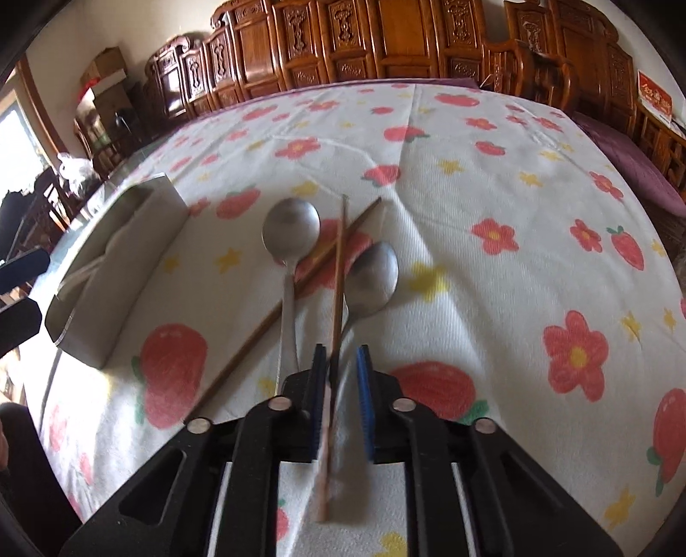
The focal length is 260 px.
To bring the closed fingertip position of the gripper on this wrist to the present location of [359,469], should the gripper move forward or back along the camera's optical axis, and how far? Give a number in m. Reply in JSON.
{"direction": "back", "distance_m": 0.028}

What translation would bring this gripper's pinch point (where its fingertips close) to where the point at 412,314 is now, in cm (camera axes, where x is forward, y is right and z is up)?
(1.1, 3.8, 2.3)

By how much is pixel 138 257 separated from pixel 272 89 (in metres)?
1.262

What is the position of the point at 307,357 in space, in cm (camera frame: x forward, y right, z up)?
(13.8, -1.8, -3.6)

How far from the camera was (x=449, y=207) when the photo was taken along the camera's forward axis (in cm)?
18.1

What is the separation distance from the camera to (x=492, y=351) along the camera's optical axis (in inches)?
4.67

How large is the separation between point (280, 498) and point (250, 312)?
0.367 ft

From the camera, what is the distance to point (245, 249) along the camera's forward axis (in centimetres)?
19.6

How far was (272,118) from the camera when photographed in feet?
1.267

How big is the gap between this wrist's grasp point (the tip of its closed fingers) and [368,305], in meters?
0.034

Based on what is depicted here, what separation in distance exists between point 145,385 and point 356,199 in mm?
217

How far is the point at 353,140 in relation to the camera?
26.7 centimetres

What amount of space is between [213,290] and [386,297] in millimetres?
124

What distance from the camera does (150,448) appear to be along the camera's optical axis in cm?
11.6

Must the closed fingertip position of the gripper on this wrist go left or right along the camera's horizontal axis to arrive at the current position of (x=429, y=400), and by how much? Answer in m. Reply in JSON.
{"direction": "right", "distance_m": 0.041}

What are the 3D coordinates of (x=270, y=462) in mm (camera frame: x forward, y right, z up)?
(53, -17, -42)

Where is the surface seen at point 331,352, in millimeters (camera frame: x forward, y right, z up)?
(136, -5, -33)

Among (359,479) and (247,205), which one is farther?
(247,205)

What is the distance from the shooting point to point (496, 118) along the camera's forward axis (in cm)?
26.9

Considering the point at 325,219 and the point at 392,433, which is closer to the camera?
the point at 392,433

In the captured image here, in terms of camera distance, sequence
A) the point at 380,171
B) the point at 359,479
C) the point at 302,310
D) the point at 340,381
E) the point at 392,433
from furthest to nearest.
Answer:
1. the point at 380,171
2. the point at 302,310
3. the point at 340,381
4. the point at 359,479
5. the point at 392,433

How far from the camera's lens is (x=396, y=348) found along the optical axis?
0.431ft

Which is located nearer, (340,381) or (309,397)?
(309,397)

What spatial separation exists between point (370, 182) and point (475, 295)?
0.432ft

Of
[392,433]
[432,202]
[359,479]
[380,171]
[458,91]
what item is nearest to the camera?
[392,433]

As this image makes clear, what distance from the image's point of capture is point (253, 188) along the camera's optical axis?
24.7 cm

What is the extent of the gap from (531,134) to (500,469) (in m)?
0.381
